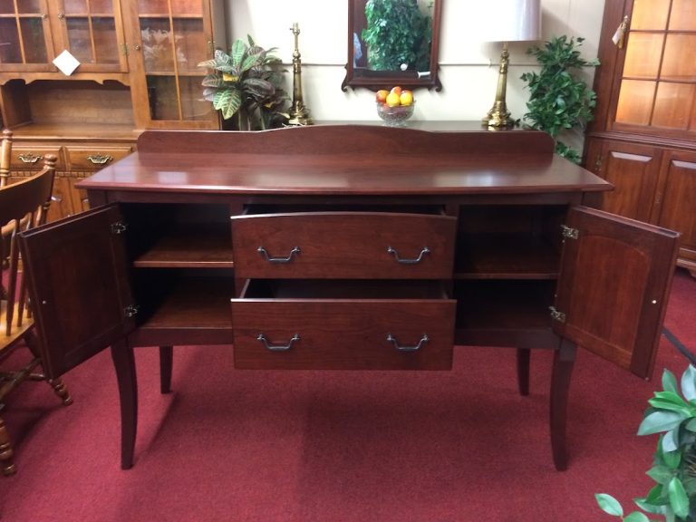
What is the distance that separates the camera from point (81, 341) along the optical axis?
126cm

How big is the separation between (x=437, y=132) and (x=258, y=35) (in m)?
1.69

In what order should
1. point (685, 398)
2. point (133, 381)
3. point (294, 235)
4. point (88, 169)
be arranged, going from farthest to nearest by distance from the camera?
point (88, 169), point (133, 381), point (294, 235), point (685, 398)

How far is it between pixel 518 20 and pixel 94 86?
223cm

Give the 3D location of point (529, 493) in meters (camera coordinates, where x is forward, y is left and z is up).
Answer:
(1.47, -0.48, -0.62)

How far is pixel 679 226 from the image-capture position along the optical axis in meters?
2.77

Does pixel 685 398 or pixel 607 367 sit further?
pixel 607 367

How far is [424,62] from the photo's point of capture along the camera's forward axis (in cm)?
290

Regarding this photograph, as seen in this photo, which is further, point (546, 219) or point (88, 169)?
point (88, 169)

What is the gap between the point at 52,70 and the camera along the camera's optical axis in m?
2.68

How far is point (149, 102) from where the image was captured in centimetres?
270

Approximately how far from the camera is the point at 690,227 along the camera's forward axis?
2740 millimetres

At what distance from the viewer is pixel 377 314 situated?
124 centimetres

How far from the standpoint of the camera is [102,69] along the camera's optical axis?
265 centimetres

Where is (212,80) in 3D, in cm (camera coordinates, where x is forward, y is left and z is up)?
(257, 63, 84)

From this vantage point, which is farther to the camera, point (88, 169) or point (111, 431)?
point (88, 169)

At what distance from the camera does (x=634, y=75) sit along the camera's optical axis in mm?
2848

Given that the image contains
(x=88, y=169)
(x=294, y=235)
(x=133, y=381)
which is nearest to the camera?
(x=294, y=235)

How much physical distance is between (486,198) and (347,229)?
0.33 meters

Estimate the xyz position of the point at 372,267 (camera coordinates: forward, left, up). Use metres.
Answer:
(1.24, -0.06, -0.02)

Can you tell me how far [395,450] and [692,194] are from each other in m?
2.05

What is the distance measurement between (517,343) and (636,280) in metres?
0.36

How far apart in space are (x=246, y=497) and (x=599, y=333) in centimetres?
98
